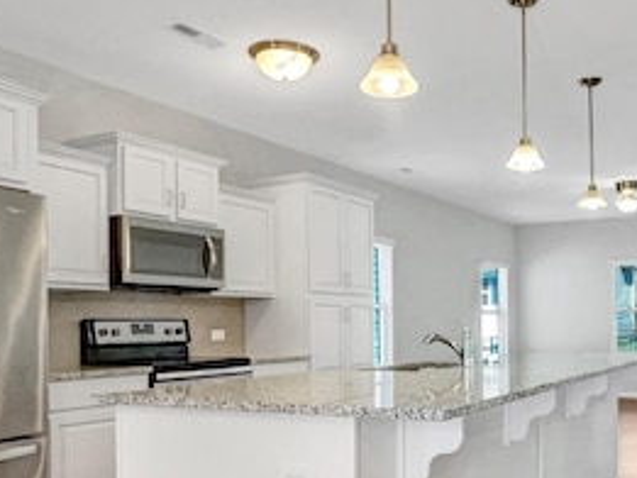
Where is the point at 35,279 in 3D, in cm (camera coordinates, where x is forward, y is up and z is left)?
(354, -21, 127)

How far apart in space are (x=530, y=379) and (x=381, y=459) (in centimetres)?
81

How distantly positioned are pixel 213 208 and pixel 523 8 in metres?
2.43

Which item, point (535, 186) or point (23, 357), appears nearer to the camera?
point (23, 357)

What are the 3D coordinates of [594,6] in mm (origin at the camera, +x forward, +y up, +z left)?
(3333, 1122, -1344)

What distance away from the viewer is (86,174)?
4326 millimetres

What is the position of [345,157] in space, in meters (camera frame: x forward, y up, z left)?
(6.59, 0.72, -0.29)

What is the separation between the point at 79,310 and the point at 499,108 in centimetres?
306

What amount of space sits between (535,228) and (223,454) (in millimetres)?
8951

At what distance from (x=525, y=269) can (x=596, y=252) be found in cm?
112

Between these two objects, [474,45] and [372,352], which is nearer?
[474,45]

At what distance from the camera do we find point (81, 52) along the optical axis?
436 cm

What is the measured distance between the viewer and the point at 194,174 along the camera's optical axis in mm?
4831

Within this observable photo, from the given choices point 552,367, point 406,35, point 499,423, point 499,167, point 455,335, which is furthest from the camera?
point 455,335

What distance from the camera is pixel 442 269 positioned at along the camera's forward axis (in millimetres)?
8512

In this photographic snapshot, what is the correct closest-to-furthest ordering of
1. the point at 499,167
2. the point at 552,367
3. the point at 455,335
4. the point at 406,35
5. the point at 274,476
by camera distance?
the point at 274,476 < the point at 552,367 < the point at 406,35 < the point at 499,167 < the point at 455,335

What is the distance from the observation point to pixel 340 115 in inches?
210

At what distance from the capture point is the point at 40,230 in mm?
3583

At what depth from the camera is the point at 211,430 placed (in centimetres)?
219

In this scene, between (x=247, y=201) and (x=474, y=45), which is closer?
(x=474, y=45)

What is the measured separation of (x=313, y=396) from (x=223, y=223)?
9.95 ft

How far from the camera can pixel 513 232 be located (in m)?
10.4

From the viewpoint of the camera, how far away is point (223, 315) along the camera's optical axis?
213 inches
